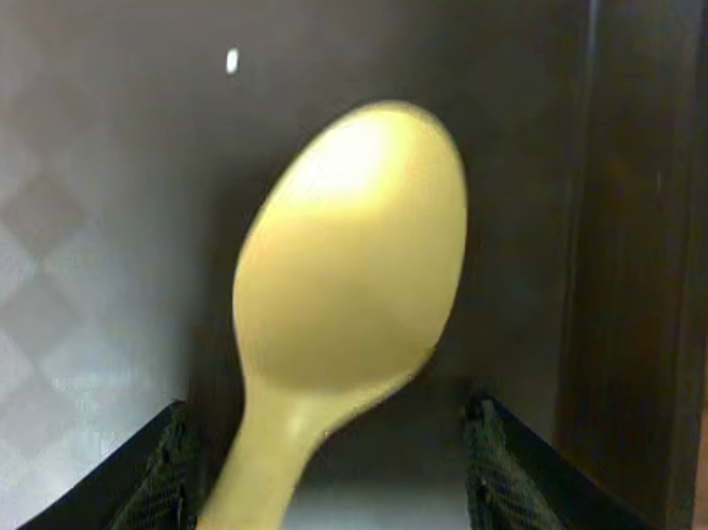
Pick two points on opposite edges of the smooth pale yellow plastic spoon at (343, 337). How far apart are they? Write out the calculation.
True size ≈ 3.1 cm
Opposite edges: (234, 318), (429, 353)
Size in the image = √((429 - 234)² + (353 - 318)²) = 198 px
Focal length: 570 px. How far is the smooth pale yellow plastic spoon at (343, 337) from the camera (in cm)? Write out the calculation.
Depth = focal length × true size / size in the image = 570 × 3.1 / 198 = 8.9 cm
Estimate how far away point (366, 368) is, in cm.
8.7
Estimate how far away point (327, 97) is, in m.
0.098
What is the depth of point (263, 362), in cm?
8.8
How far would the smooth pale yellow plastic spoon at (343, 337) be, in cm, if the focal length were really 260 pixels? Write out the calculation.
Depth = focal length × true size / size in the image = 260 × 3.1 / 198 = 4.1 cm
